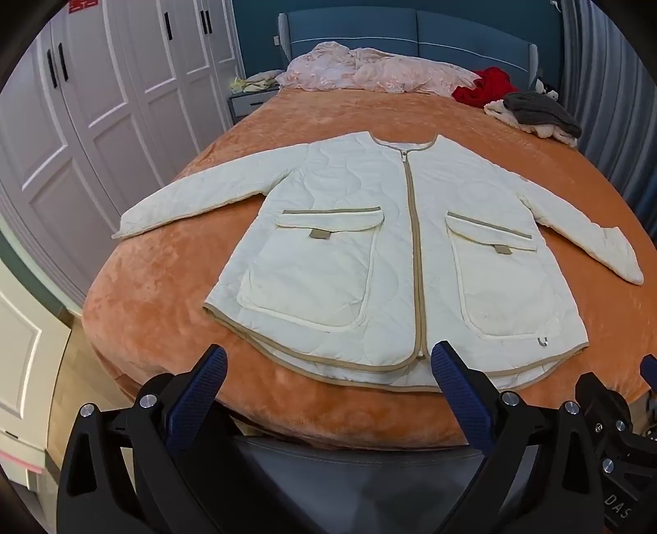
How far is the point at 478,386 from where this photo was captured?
7.2 centimetres

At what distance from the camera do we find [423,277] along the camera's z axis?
0.961ft

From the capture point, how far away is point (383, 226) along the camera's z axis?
0.356 metres

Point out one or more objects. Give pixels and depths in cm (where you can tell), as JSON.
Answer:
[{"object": "bed", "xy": [156, 296], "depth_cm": 31.8}, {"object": "headboard", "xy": [410, 29]}]

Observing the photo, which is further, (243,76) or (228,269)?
(243,76)

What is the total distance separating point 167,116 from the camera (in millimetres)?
986

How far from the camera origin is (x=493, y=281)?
27.3cm

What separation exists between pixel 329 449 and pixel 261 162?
532 mm

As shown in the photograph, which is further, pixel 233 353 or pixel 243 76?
pixel 243 76

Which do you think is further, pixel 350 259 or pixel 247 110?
pixel 247 110

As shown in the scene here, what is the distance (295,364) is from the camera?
25.0 cm

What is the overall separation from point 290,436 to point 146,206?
551mm

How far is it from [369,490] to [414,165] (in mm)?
543

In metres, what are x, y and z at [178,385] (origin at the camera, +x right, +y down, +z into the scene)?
(-0.054, 0.039, 0.073)

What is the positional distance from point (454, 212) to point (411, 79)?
1168 millimetres

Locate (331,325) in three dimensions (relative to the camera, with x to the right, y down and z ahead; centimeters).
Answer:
(0.2, 5.1, 25.8)

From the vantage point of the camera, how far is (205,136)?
137.5cm

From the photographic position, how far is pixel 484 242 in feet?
1.031
